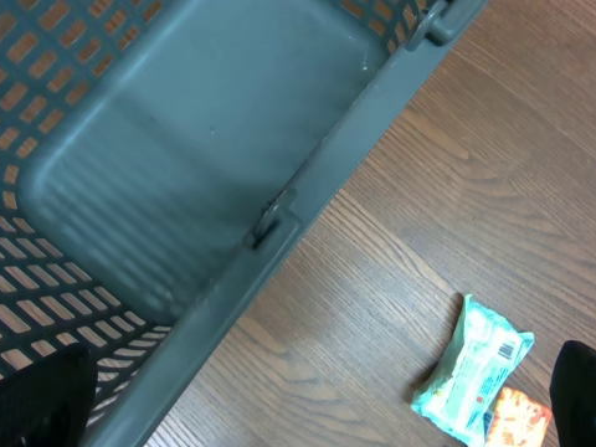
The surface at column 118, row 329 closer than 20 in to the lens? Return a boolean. true
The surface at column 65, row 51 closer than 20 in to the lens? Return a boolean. true
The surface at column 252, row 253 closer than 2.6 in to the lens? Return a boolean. false
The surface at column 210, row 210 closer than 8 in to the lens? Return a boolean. false
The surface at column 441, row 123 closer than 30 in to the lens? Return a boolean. true
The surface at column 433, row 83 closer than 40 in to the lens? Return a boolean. true
